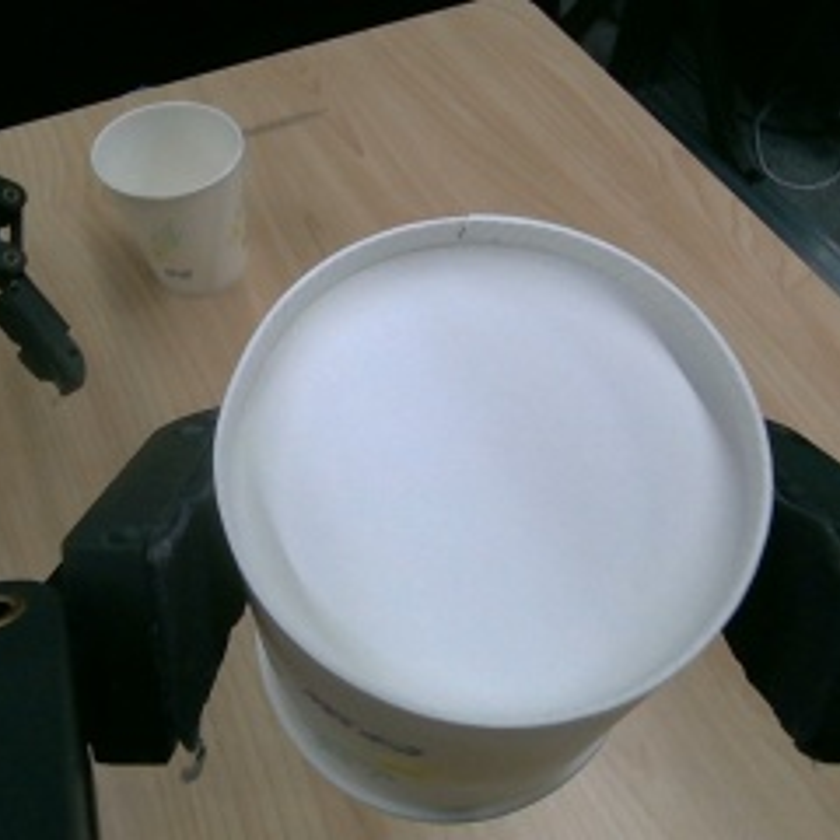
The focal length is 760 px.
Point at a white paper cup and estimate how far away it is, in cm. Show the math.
Pixel: (488, 526)
Endpoints: (281, 302), (654, 692)
Apparent size = √((654 - 281)² + (692 - 302)²) = 540 px
Real size ≈ 5.6 cm
Depth = focal length · real size / apparent size = 760 · 5.6 / 540 = 7.9 cm
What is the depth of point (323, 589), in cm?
7.6
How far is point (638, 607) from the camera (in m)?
0.075
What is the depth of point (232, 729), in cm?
30.6
